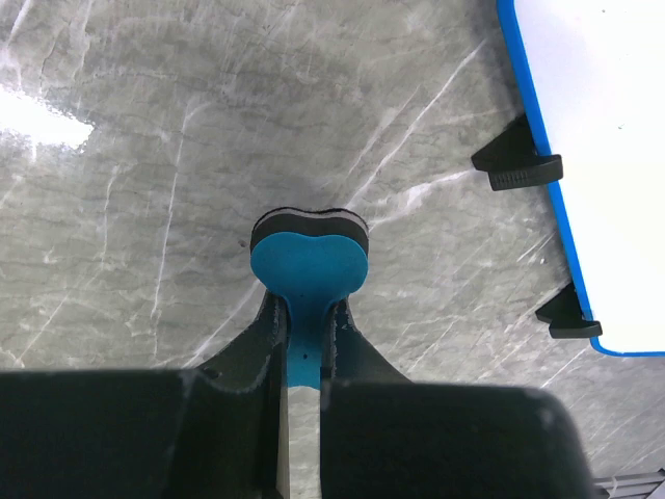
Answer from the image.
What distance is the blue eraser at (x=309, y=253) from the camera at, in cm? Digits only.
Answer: 11.8
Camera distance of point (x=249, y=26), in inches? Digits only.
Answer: 5.6
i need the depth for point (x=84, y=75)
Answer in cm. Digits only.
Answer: 13.3
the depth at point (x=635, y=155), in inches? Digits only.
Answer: 8.0
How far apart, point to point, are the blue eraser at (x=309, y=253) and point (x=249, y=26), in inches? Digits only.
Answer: 3.4
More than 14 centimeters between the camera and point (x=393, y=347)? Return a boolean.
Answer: true
